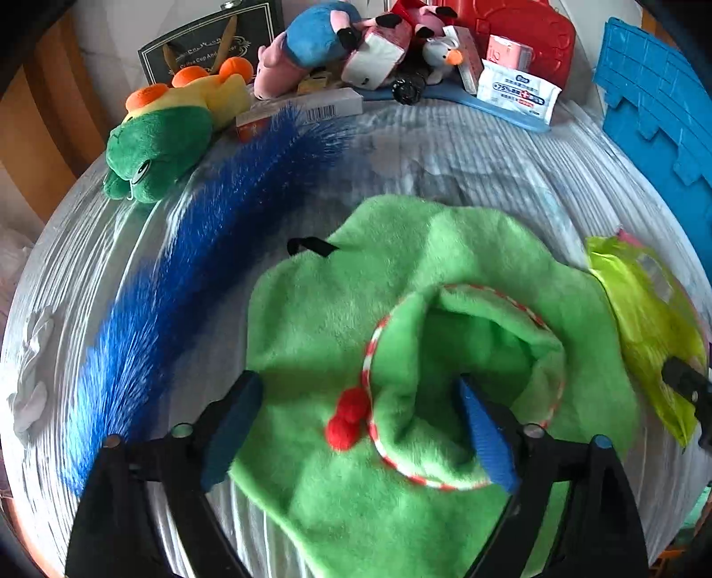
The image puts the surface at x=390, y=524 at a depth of 83 millimeters.
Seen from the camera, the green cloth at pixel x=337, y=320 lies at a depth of 125 millimeters.
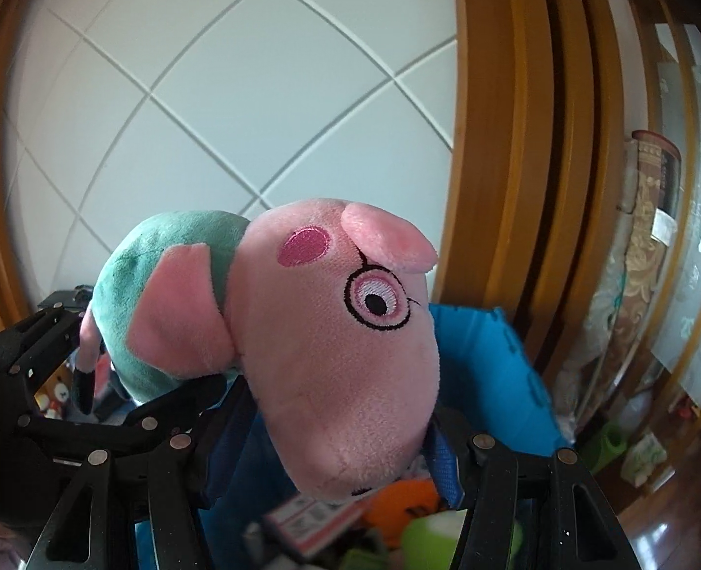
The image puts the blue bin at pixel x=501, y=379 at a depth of 424 millimeters.
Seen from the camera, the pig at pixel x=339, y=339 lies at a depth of 88 millimeters.
